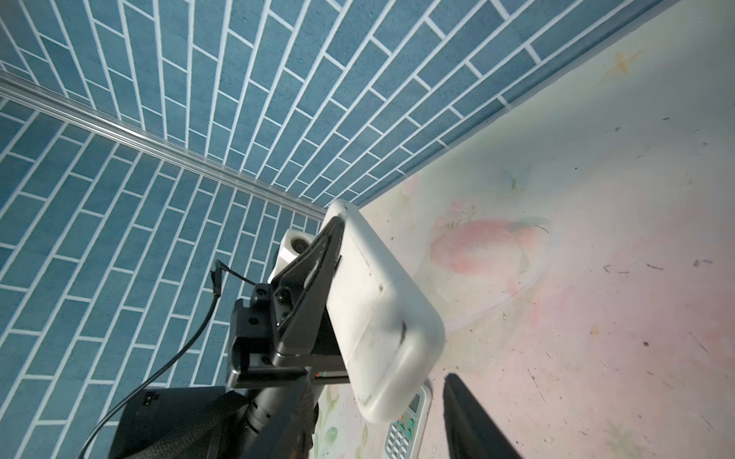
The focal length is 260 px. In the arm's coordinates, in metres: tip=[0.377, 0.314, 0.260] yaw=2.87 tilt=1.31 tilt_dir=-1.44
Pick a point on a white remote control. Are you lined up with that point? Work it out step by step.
White remote control: pixel (404, 435)
Where the gripper would land if it went straight down: (395, 391)
Offset right in the image ≈ -0.245 m, after correcting for the viewing angle (in raw pixels, the point is right of the landing spot)
Offset up in the image ≈ -0.009 m
Image right, in the arm's axes = (cos(yaw), sin(yaw)) = (cos(2.87), sin(2.87)) = (-0.963, 0.268)
Image up, in the arm's axes = (-sin(yaw), cos(yaw)) = (-0.268, -0.963)
Move = offset right * image right + offset up * image up = -0.245 * (-0.963, 0.268) + (-0.009) * (-0.268, -0.963) = (0.238, -0.057) m
Target = tip + move = (0.377, 0.314) + (0.238, -0.057) = (0.615, 0.257) m
Distance to move = sqrt(0.238^2 + (-0.057)^2) = 0.245 m
Lined up (within 0.02 m)? 0.245 >= 0.02, so no
